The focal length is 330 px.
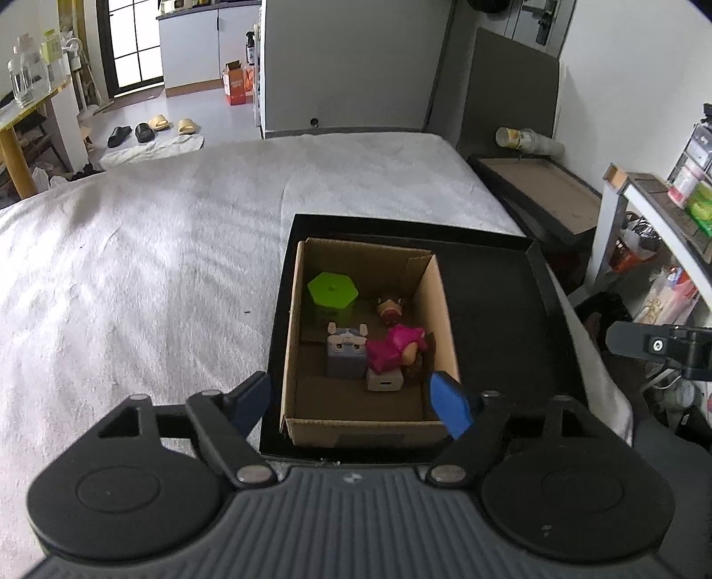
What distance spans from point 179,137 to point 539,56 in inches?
97.72

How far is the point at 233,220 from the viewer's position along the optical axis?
507 mm

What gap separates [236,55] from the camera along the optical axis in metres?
2.743

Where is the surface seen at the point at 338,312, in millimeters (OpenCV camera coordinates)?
(-5, 9, 399)

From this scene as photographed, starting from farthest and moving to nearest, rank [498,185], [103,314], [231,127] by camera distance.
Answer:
[231,127]
[498,185]
[103,314]

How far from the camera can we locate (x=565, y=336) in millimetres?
445

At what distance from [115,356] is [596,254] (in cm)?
90.5

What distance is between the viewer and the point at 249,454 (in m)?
0.069

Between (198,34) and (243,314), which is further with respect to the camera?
(198,34)

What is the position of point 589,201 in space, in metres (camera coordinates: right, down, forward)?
(0.713, -0.298, 0.750)

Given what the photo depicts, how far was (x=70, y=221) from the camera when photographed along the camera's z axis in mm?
453

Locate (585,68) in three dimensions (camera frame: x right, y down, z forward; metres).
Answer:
(0.807, -0.785, 0.686)

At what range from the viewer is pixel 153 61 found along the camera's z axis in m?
2.908

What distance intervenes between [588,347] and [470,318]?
9.33 inches

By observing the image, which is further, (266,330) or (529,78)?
(529,78)

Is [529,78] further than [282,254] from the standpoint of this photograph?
Yes

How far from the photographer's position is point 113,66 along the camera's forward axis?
8.906ft

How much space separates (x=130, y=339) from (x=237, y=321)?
13.7 centimetres

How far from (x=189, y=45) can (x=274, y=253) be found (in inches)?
147.44

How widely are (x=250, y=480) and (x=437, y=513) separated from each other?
37 millimetres

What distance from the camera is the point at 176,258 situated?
439 mm

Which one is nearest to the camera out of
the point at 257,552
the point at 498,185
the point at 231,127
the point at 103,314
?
the point at 257,552

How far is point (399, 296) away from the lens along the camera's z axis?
45.2 centimetres
